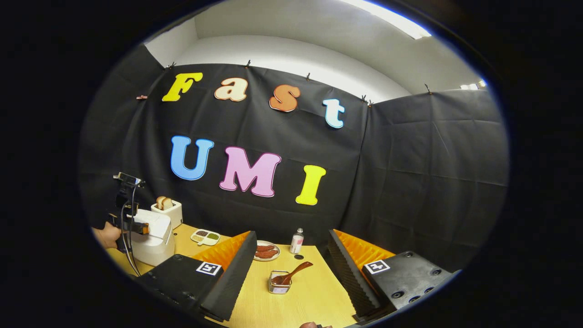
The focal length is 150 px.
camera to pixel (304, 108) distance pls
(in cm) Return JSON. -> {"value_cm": 99.8}
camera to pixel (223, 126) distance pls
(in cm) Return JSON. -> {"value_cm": 85.3}
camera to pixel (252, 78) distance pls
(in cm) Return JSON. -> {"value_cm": 89.8}
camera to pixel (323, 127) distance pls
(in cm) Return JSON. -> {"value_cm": 103.5}
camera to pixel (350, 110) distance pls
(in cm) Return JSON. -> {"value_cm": 110.4}
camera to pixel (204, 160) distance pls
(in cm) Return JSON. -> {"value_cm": 82.4}
